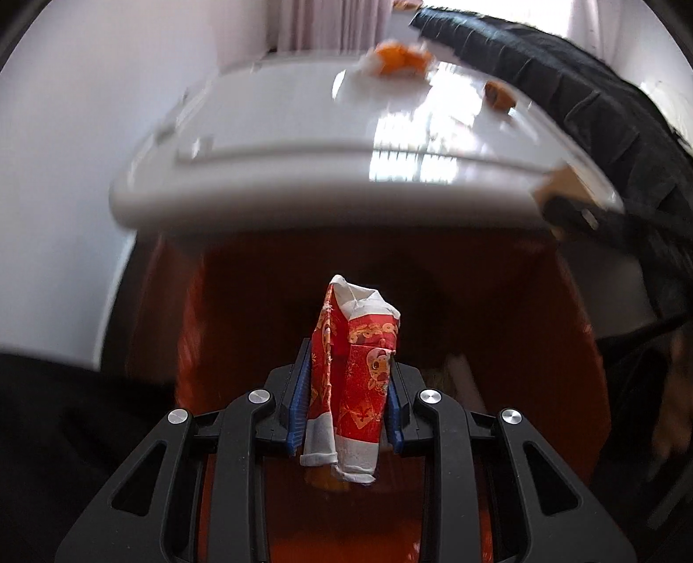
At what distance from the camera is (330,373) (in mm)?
96

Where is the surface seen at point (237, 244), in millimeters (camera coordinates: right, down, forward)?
(-91, -31, 213)

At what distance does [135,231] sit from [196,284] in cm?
7.6

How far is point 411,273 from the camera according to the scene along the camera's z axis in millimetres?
261

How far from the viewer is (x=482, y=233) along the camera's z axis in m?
0.223

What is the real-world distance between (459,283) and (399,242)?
102 millimetres

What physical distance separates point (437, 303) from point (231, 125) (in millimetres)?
309

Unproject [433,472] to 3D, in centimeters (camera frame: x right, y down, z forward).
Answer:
(2.1, 4.7, 5.3)

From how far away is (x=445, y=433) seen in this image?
0.203ft

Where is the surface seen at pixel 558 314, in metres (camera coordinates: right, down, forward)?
(0.231, 0.036, 0.228)

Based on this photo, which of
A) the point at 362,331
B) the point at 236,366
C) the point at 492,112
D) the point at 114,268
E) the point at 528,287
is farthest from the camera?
the point at 114,268

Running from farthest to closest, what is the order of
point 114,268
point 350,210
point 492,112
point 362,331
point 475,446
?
point 114,268
point 492,112
point 350,210
point 362,331
point 475,446

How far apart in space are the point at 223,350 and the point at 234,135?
0.201 meters

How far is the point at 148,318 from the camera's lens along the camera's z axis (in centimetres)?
47.4

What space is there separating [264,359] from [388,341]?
0.731 feet

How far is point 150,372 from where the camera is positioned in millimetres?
414

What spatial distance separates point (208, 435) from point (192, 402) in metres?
0.115

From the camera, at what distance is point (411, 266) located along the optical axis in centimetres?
25.3

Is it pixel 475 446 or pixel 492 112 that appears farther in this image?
pixel 492 112

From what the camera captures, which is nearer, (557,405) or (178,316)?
(557,405)

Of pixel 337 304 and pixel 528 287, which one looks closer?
pixel 337 304

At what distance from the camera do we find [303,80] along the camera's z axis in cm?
30.9

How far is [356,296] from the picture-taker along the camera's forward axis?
116 mm
